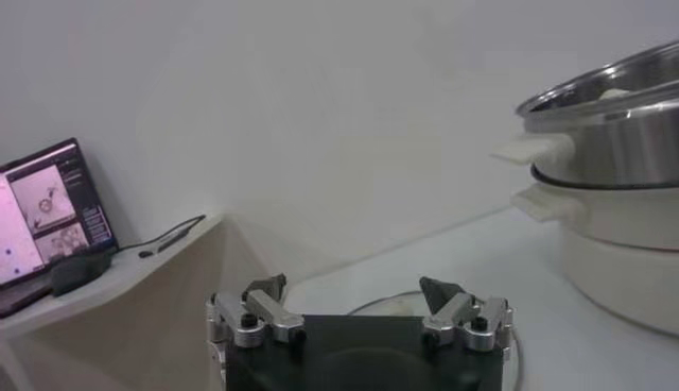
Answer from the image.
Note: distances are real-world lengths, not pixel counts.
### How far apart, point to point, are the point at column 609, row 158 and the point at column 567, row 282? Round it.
22 cm

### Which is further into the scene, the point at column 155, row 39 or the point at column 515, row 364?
The point at column 155, row 39

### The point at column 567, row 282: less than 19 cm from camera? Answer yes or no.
No

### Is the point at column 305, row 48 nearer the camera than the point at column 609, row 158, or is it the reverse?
The point at column 609, row 158

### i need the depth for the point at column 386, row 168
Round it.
70 cm

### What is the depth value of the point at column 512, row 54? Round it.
63 cm

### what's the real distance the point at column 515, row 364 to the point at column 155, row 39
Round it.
79 cm

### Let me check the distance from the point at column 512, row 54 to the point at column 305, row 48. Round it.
38 cm

